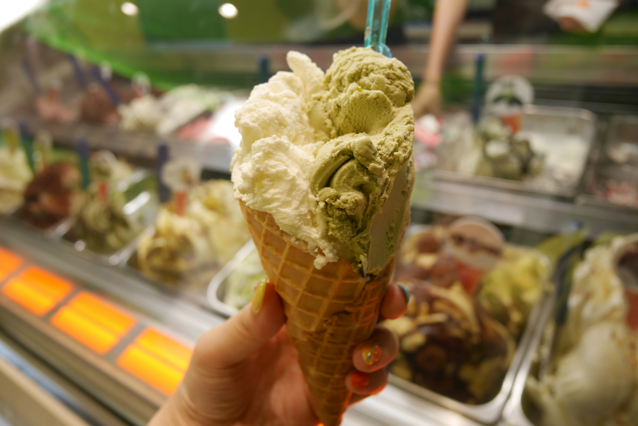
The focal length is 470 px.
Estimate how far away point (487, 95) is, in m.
0.694
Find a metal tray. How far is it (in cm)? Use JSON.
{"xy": [550, 128], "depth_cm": 72.8}
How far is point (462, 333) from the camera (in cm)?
48.5
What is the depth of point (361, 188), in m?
0.296
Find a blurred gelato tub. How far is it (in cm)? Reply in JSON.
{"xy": [520, 152], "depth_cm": 64.7}
